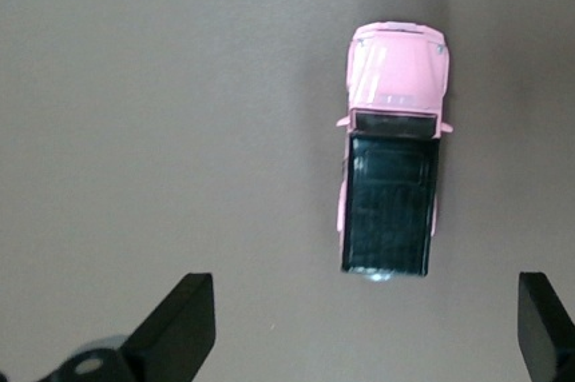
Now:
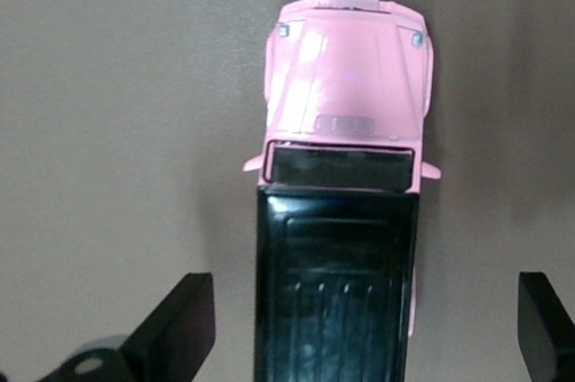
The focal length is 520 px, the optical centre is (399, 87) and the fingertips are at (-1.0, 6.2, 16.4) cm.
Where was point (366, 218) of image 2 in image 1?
[409, 151]
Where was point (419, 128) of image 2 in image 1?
[440, 103]
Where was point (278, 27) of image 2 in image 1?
[356, 41]
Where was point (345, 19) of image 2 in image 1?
[396, 36]
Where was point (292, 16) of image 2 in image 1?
[364, 34]
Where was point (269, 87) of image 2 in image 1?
[351, 76]
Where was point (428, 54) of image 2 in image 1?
[446, 58]
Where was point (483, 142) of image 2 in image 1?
[483, 115]
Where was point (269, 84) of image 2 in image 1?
[351, 75]
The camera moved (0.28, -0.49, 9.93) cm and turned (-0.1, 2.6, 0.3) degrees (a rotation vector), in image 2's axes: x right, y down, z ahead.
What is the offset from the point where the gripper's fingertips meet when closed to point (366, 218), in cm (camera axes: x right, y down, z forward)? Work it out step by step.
Match in image 1: (409, 151)
Lens distortion: small
Without the rotation = (409, 151) rotated by (0.1, -2.6, -0.3) degrees = (386, 150)
Disparity in y = 150 − 218 = -68 px
Pixels from centre = 150 − 87 = 63 px
Depth = (focal length × move down − pixels from centre × move ahead) ÷ disparity = (520 × (-0.49) − 63 × 9.93) ÷ (-68) = (-254.8 − 625.59) ÷ (-68) = -880.39 ÷ (-68) = 12.9 cm
Right of the camera = (x − centre x) × depth ÷ focal length = (366 − 399) × 12.9 ÷ 520 = -0.8 cm
Down from the camera = (y − centre y) × depth ÷ focal length = (218 − 87) × 12.9 ÷ 520 = 3.2 cm
From the fingertips = (right, down, depth) − fingertips = (-0.8, 3.2, 12.9) − (-1.0, 6.2, 16.4) = (0.2, -3.0, -3.5) cm
Between the fingers? no
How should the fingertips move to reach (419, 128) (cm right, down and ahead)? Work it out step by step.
Match in image 1: (440, 103)
Lens distortion: small
Without the rotation = (440, 103) rotated by (0.1, -2.6, -0.3) degrees = (416, 102)
Disparity in y = 102 − 128 = -26 px
Pixels from centre = 102 − 87 = 15 px
Depth = (focal length × move down − pixels from centre × move ahead) ÷ disparity = (520 × (-0.49) − 15 × 9.93) ÷ (-26) = (-254.8 − 148.95) ÷ (-26) = -403.75 ÷ (-26) = 15.5 cm
Right of the camera = (x − centre x) × depth ÷ focal length = (419 − 399) × 15.5 ÷ 520 = 0.6 cm
Down from the camera = (y − centre y) × depth ÷ focal length = (128 − 87) × 15.5 ÷ 520 = 1.2 cm
From the fingertips = (right, down, depth) − fingertips = (0.6, 1.2, 15.5) − (-1.0, 6.2, 16.4) = (1.6, -5.0, -0.9) cm
Between the fingers? no
